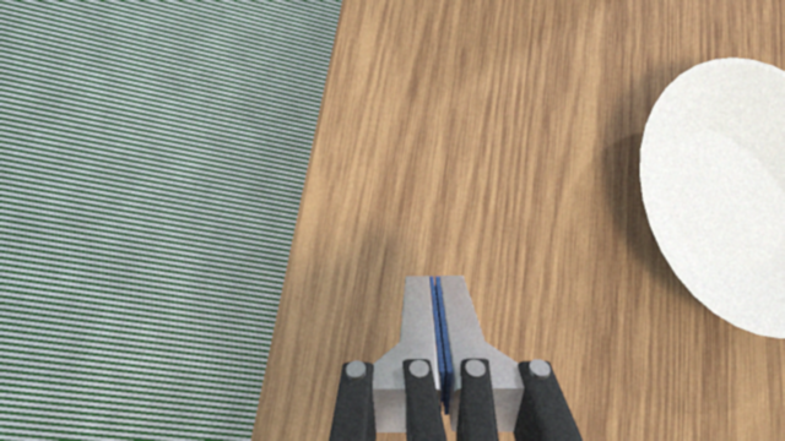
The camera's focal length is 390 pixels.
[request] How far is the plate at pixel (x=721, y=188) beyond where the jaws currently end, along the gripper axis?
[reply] 9.3 cm
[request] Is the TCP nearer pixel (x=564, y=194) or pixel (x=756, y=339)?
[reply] pixel (x=564, y=194)
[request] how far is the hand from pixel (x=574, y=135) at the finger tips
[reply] 13.1 cm
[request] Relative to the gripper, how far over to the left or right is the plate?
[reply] 16.3 cm to the right
